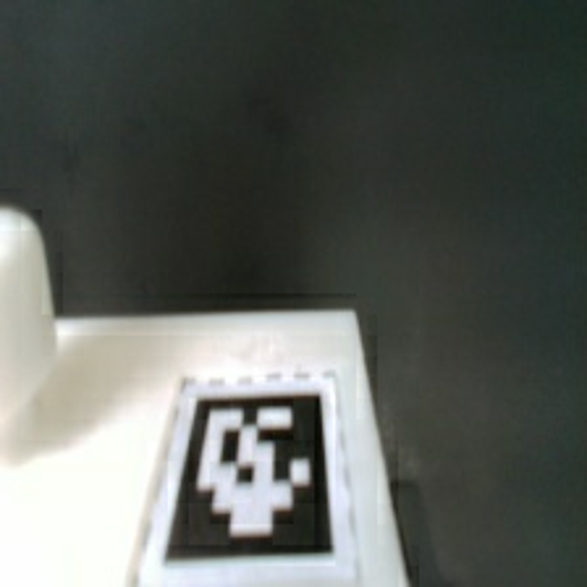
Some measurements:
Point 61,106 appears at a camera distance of 13.2 centimeters.
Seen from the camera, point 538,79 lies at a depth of 12.7 centimeters.
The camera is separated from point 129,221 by 14.0 centimeters.
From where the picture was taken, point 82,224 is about 14.0 centimeters away.
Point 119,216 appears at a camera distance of 14.0 centimeters.
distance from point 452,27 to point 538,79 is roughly 2.9 centimeters
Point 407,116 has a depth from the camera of 13.0 centimeters.
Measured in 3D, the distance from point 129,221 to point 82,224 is 1.6 centimeters.
